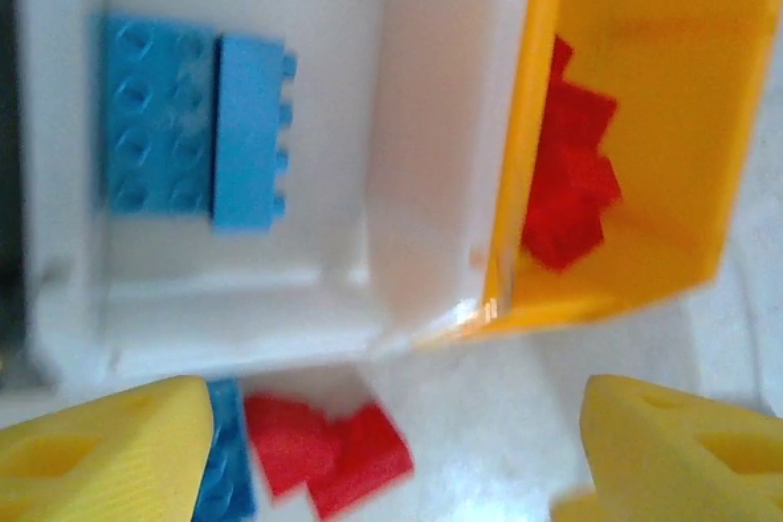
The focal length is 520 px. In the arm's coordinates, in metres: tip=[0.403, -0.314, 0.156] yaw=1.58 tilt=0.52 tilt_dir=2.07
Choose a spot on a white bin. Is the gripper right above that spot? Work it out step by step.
White bin: pixel (241, 297)
Where the gripper would land: (245, 230)
Gap right in the image ≈ -0.004 m
Gap up in the image ≈ -0.025 m
Image right, in the arm's axes = (cos(yaw), sin(yaw)) = (cos(1.58), sin(1.58)) = (-0.009, 1.000)
Image up, in the arm's axes = (-sin(yaw), cos(yaw)) = (-1.000, -0.009)
Move = gap right * image right + gap up * image up = -0.004 * (-0.009, 1.000) + (-0.025) * (-1.000, -0.009) = (0.025, -0.004) m
Target = tip + move = (0.403, -0.314) + (0.025, -0.004) = (0.428, -0.318) m
Distance to move = sqrt(0.025^2 + (-0.004)^2) = 0.025 m
Lined up (within 0.02 m)? 0.025 >= 0.02, so no
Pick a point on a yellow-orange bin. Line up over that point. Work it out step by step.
Yellow-orange bin: pixel (652, 19)
Where the gripper would land: (245, 230)
Gap right in the image ≈ 0.182 m
Gap up in the image ≈ 0.086 m
Image right, in the arm's axes = (cos(yaw), sin(yaw)) = (cos(1.58), sin(1.58)) = (-0.009, 1.000)
Image up, in the arm's axes = (-sin(yaw), cos(yaw)) = (-1.000, -0.009)
Move = gap right * image right + gap up * image up = 0.182 * (-0.009, 1.000) + 0.086 * (-1.000, -0.009) = (-0.088, 0.181) m
Target = tip + move = (0.403, -0.314) + (-0.088, 0.181) = (0.315, -0.133) m
Distance to move = sqrt((-0.088)^2 + 0.181^2) = 0.201 m
Lined up before moving (within 0.02 m)? 0.201 >= 0.02, so no
